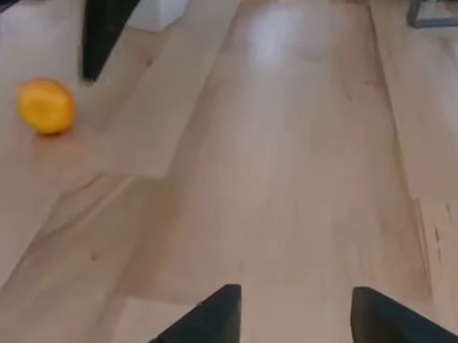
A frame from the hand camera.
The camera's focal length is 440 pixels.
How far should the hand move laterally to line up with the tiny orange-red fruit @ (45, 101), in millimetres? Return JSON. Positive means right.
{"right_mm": -133}
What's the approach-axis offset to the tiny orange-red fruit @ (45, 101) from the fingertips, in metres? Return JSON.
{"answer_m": 0.159}
